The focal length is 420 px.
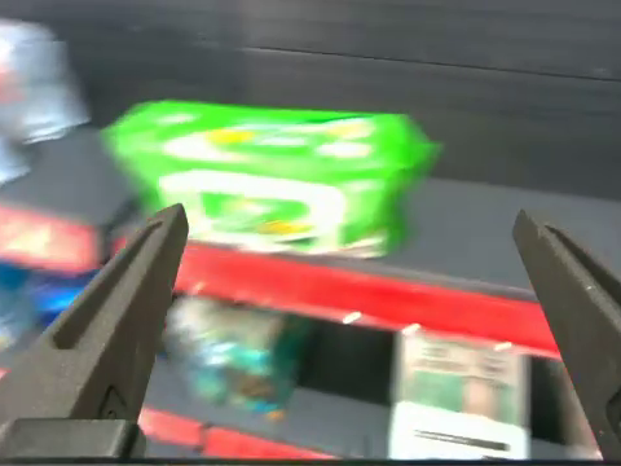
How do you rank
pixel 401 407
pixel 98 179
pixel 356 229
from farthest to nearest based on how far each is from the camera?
pixel 401 407 → pixel 98 179 → pixel 356 229

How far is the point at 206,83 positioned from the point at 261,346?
15.11 inches

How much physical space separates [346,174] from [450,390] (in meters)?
0.461

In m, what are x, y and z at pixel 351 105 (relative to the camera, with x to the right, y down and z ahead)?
(0.056, -0.174, 0.584)

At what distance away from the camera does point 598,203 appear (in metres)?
0.400

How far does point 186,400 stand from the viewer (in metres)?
0.708

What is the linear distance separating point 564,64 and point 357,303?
1.276 ft

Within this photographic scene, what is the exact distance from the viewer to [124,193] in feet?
1.370

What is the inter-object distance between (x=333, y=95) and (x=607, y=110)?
33.9 centimetres

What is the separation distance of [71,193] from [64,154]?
0.249ft

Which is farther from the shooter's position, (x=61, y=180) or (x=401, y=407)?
(x=401, y=407)

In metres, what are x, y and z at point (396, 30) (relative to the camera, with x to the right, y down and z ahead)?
(0.106, -0.248, 0.519)

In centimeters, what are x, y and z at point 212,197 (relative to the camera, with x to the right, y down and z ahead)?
(-7.3, -2.7, 32.3)

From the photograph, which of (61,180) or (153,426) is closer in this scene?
(61,180)

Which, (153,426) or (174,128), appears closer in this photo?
(174,128)

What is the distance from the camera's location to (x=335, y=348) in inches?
29.67

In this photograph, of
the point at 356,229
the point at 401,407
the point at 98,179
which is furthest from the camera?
the point at 401,407

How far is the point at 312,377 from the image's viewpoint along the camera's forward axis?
0.723 metres

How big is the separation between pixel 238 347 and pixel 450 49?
0.464m

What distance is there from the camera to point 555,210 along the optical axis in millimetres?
394

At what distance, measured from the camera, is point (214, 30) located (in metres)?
0.582

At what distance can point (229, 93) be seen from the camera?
624 millimetres

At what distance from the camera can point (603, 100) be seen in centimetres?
49.5
